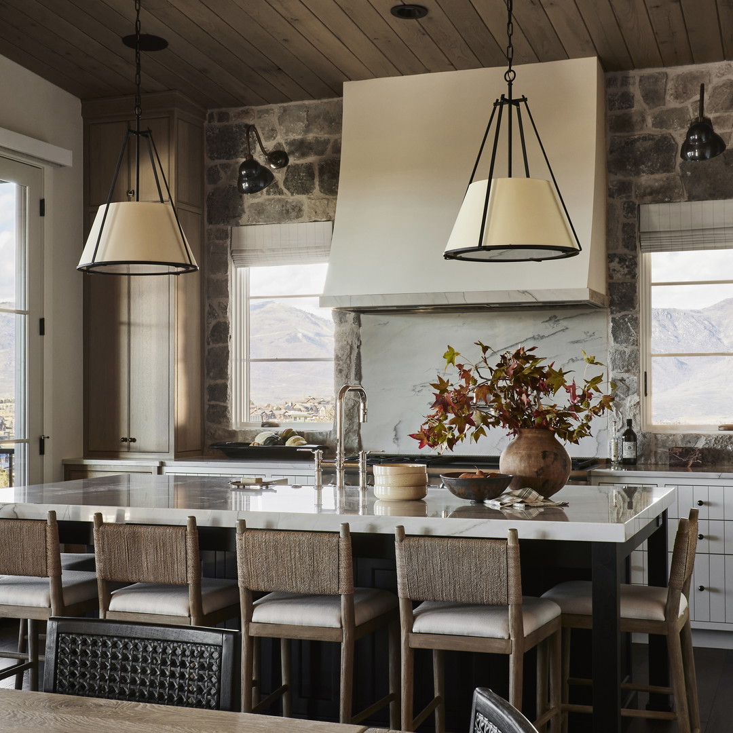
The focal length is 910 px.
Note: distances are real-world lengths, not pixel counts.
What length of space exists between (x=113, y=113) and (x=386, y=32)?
199cm

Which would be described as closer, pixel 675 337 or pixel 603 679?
pixel 603 679

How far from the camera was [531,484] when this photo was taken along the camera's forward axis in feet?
9.71

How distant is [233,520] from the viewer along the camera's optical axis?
2.80 meters

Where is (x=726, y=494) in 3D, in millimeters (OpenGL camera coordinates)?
(1742, -619, -4422)

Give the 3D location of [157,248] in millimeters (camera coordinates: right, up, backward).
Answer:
(-733, 416, -3209)

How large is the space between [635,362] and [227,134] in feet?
9.62

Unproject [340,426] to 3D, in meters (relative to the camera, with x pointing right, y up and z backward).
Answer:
(-0.10, -0.23, -3.48)

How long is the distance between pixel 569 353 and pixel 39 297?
3095 mm

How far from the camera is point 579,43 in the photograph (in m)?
4.72

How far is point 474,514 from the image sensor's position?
2684 mm

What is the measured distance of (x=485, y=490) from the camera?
2.88 m

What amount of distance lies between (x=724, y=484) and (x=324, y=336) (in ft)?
8.36

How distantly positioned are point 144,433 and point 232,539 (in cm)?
286

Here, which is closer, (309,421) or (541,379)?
(541,379)

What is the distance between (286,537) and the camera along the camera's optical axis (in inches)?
101

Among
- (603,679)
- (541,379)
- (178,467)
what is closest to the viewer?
(603,679)

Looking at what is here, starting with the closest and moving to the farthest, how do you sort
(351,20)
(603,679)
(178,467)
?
1. (603,679)
2. (351,20)
3. (178,467)

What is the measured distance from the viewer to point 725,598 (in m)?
4.43

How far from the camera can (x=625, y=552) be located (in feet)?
8.38

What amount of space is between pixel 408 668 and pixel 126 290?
373 cm

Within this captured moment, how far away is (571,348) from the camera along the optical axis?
518 cm

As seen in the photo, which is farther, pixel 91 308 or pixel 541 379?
pixel 91 308
